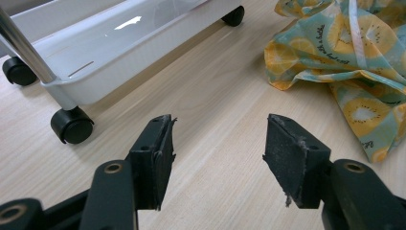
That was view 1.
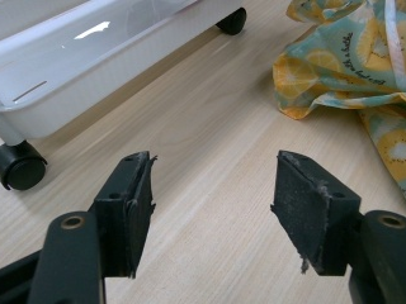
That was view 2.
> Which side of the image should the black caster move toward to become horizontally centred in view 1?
right
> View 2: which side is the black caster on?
left
